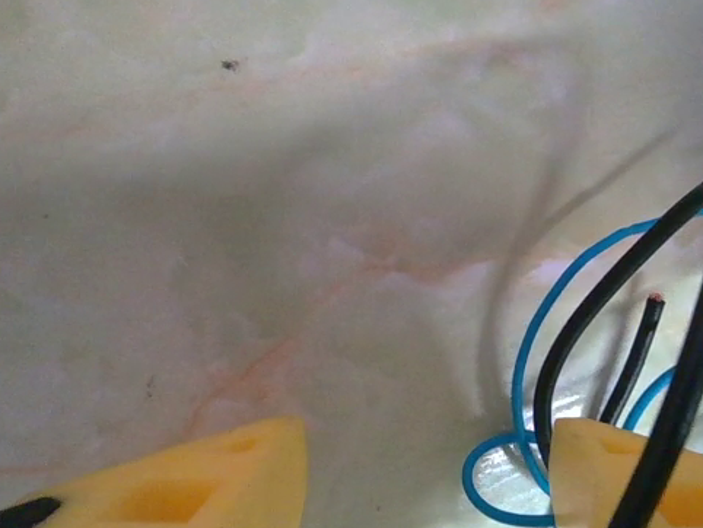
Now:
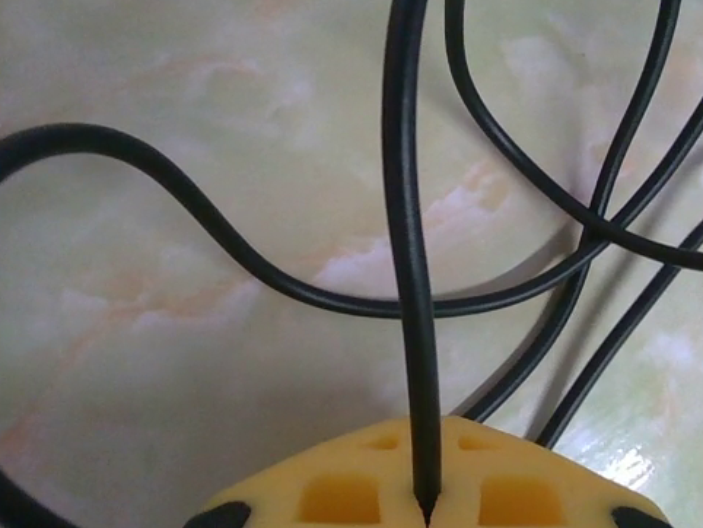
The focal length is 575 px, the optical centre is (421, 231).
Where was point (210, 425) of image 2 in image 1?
[422, 381]
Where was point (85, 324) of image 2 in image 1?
[342, 271]
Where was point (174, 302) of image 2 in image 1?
[415, 268]
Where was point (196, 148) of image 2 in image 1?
[461, 129]
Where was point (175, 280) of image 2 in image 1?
[420, 249]
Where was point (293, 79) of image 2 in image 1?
[555, 81]
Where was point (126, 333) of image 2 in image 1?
[373, 286]
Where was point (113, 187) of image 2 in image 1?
[386, 150]
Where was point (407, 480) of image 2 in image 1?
on the gripper
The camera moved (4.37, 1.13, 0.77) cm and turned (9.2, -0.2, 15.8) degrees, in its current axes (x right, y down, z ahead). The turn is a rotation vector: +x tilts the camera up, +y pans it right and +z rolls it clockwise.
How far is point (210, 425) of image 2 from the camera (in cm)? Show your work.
Match in image 1: (422, 381)
Lens distortion: small
With the camera's turn undone = (422, 381) rotated by (-9.2, 0.2, -15.8) degrees = (480, 477)
Parallax in x = 480 - 210 = 270 px
Pixels from centre = 480 - 421 = 59 px
Depth = (focal length · move right - pixels from centre · move ahead) / parallax = (575 · 4.37 - 59 · 0.77) / 270 = (2512.75 - 45.43) / 270 = 2467.32 / 270 = 9.1 cm
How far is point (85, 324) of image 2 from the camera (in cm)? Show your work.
Match in image 1: (342, 271)
Lens distortion: small
With the camera's turn undone = (342, 271) rotated by (-9.2, 0.2, -15.8) degrees = (369, 385)
Parallax in x = 369 - 85 = 284 px
Pixels from centre = 369 - 421 = -52 px
Depth = (focal length · move right - pixels from centre · move ahead) / parallax = (575 · 4.37 - (-52) · 0.77) / 284 = (2512.75 - (-40.04)) / 284 = 2552.79 / 284 = 9.0 cm
